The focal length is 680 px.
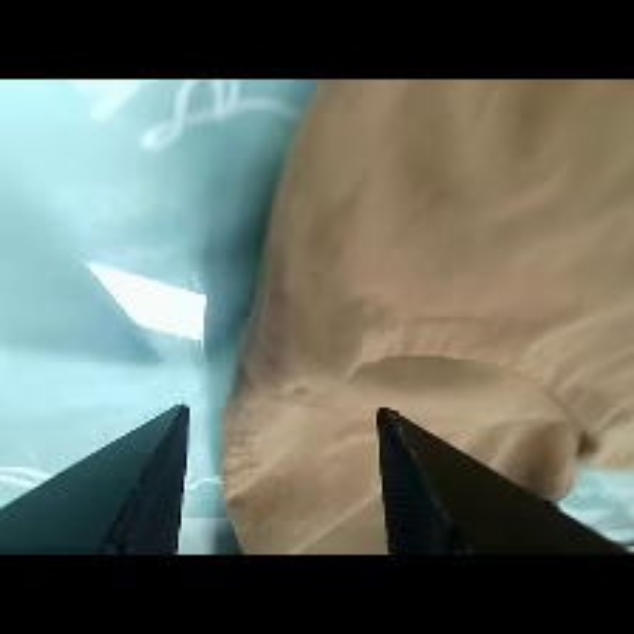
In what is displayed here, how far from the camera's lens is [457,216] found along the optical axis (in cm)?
18.5

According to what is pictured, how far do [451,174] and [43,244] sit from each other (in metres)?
0.101

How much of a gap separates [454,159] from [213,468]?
12.1 centimetres

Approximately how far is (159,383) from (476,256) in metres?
0.099

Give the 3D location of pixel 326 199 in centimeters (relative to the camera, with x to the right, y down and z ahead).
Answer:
(0.7, -3.1, 16.2)

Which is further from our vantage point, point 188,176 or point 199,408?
point 199,408

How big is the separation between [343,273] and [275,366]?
0.034m

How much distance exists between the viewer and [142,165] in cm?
13.7

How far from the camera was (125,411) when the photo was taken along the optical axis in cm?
18.3

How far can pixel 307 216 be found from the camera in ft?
0.535

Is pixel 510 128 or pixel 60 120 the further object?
pixel 510 128

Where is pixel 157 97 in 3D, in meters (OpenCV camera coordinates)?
(-0.026, -0.044, 0.129)

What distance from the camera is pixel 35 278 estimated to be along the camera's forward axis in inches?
5.65

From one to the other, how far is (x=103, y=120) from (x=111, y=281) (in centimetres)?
3.8

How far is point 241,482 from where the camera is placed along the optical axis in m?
0.231

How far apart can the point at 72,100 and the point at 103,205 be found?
0.90 inches

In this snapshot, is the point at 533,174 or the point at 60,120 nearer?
the point at 60,120

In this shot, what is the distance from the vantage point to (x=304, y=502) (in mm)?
254

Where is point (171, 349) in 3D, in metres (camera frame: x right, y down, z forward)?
(-0.032, 0.006, 0.175)

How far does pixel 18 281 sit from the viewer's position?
14.2 cm

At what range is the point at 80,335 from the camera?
0.521 ft
